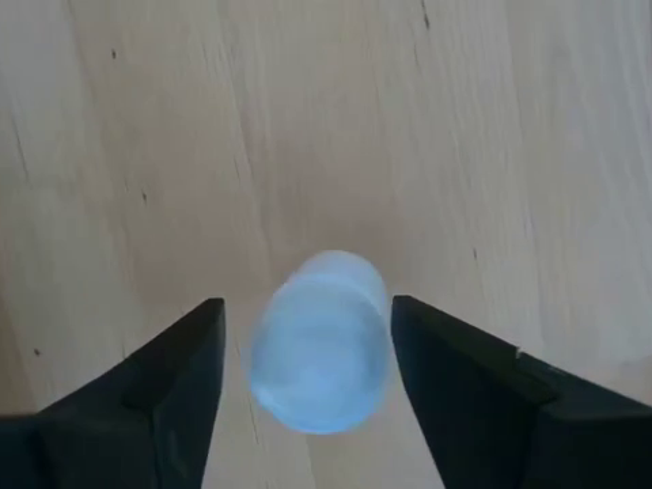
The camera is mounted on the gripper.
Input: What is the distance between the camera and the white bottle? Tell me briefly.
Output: Maybe 9.0 centimeters.
